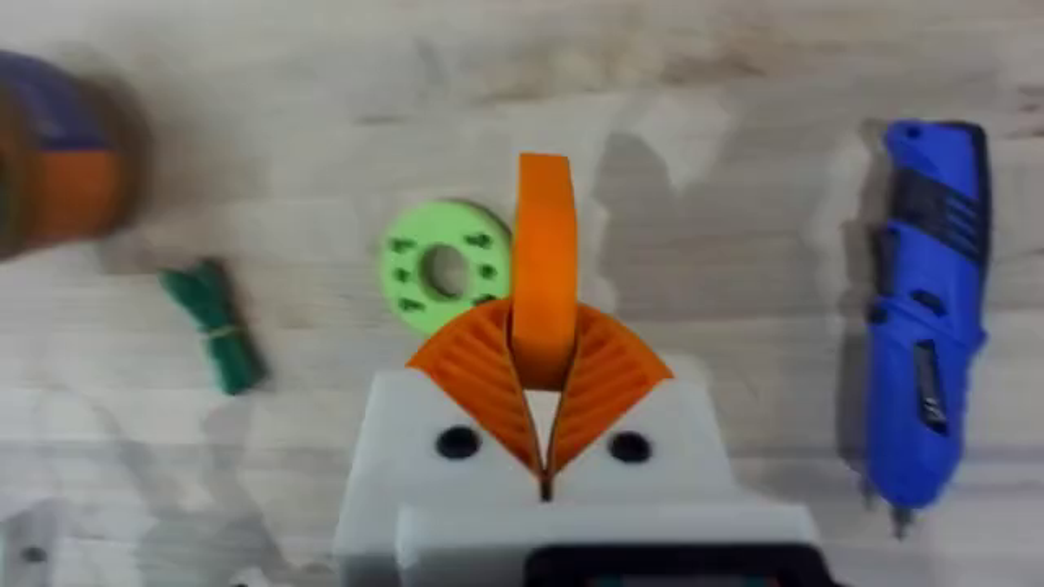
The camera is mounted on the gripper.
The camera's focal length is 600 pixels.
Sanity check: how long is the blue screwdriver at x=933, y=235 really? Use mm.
roughly 204 mm
